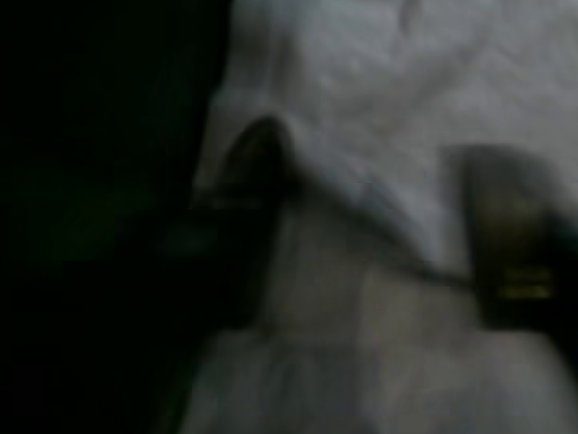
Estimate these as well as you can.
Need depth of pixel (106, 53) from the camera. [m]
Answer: 0.137
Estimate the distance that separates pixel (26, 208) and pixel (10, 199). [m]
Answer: 0.004
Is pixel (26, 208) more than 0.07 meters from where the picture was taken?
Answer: yes
